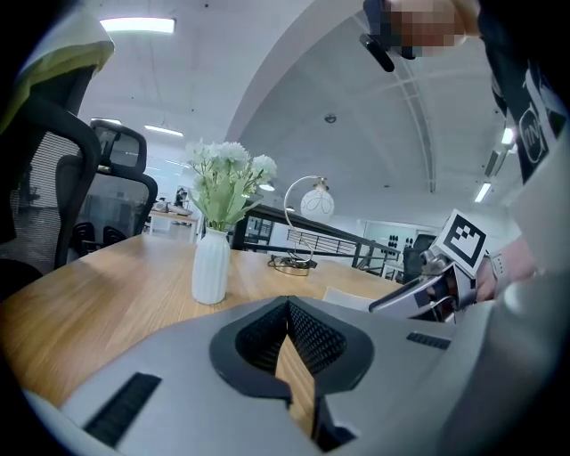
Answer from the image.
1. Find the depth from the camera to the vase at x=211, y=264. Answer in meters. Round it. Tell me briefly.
Estimated at 0.2m.
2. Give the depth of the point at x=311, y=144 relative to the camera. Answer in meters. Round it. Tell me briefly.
Somewhere near 3.3m.
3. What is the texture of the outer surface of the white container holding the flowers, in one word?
Ribbed
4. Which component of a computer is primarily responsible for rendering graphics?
The graphics processing unit (GPU)
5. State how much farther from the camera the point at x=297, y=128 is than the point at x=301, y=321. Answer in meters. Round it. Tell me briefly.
Looks like 2.7m.
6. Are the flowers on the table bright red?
No, they are whitish.
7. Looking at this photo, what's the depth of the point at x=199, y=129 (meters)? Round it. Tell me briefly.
Estimated at 3.2m.
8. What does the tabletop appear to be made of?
The tabletop appears to be made of wood.
